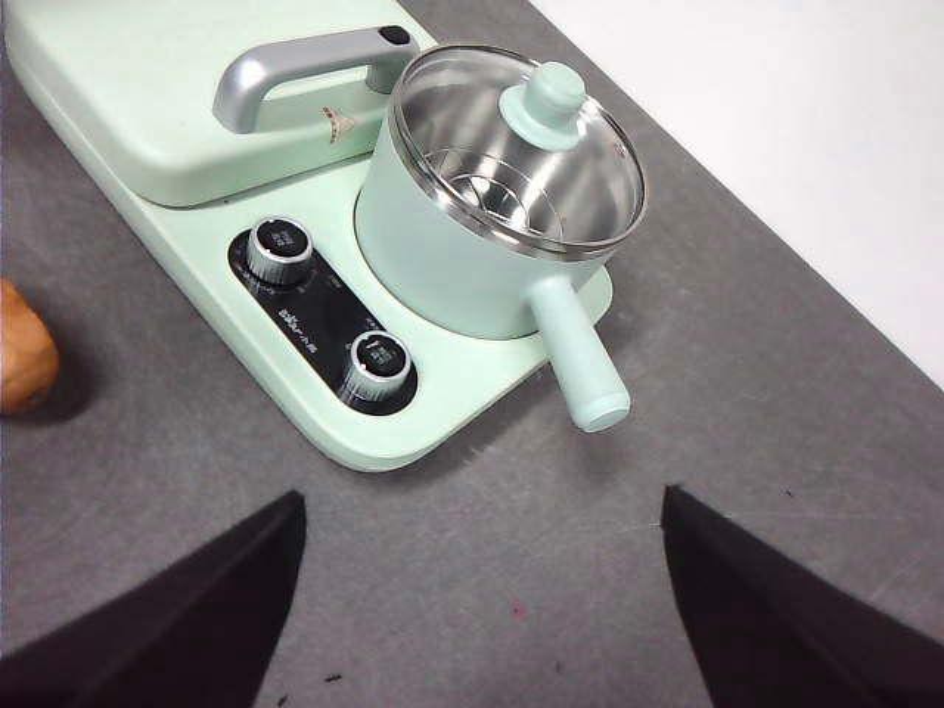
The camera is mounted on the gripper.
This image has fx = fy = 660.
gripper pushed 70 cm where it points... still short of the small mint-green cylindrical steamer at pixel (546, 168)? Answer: No
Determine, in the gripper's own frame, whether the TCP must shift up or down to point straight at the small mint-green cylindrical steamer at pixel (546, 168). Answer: up
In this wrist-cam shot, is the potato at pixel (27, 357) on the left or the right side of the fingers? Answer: left
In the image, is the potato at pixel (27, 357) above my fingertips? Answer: Yes
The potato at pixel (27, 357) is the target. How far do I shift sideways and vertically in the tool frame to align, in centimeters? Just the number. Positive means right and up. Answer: -20.8, -4.0
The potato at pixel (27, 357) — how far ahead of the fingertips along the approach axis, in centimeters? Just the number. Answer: 17.8
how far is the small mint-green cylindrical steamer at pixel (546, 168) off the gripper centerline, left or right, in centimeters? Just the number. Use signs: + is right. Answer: 3.8
